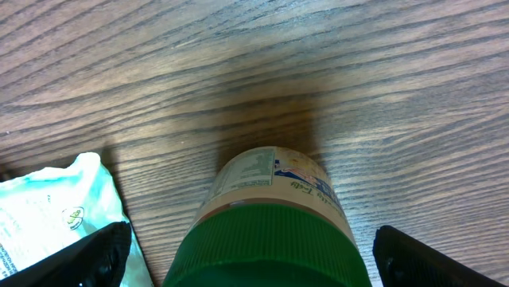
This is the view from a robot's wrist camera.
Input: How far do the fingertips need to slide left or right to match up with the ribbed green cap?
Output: Right 0.4 cm.
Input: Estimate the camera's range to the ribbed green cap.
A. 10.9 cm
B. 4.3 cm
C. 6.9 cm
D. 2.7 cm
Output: C
